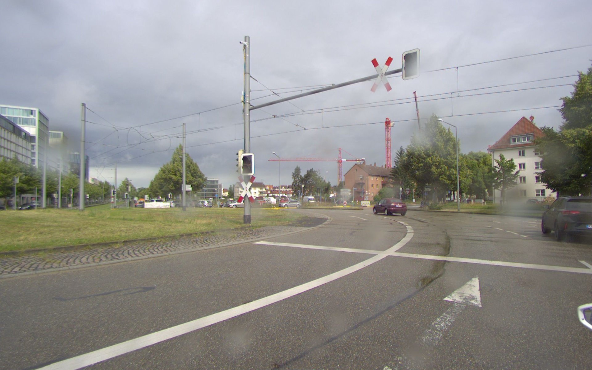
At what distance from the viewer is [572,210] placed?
9775 mm

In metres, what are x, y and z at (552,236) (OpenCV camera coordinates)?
(8.42, 1.56, 10.07)

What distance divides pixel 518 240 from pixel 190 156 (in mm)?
73469

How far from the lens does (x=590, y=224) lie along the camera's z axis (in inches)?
375

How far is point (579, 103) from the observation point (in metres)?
20.6

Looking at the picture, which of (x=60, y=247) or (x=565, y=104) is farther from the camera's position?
(x=565, y=104)

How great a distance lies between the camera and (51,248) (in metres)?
7.45

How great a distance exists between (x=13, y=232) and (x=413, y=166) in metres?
38.8

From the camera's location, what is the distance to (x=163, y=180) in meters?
74.7

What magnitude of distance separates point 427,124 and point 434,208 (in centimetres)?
1116

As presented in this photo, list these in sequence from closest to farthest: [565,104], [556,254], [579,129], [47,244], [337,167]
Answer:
1. [47,244]
2. [556,254]
3. [579,129]
4. [565,104]
5. [337,167]

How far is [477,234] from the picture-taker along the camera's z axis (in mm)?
11867

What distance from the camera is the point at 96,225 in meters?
11.8

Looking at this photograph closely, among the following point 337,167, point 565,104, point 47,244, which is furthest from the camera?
point 337,167

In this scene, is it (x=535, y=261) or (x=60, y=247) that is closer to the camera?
(x=535, y=261)

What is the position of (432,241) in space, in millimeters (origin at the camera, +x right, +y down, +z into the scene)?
(4300, 1676, 9751)

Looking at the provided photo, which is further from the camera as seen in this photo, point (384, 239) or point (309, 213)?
point (309, 213)

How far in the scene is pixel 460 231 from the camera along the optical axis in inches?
482

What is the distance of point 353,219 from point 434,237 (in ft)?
23.1

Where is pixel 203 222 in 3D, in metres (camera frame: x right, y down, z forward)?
(-4.15, 1.49, 13.23)

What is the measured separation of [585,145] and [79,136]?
122 feet

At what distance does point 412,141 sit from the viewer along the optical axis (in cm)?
4078

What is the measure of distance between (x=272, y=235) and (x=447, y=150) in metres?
33.1
